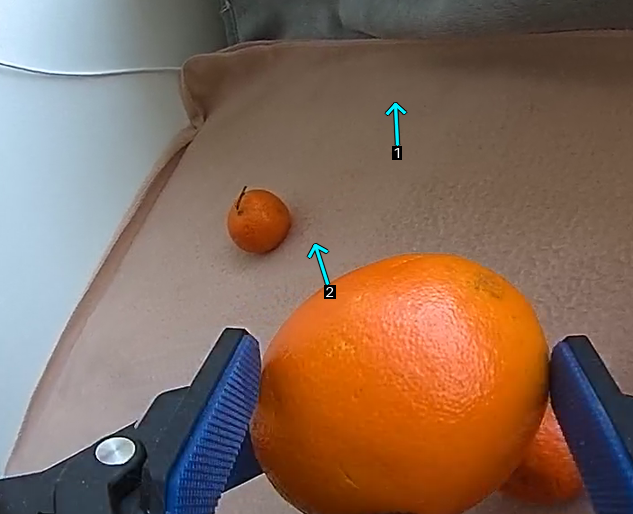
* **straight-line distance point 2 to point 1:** 0.097 m.
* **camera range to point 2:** 0.307 m.
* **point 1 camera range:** 0.318 m.
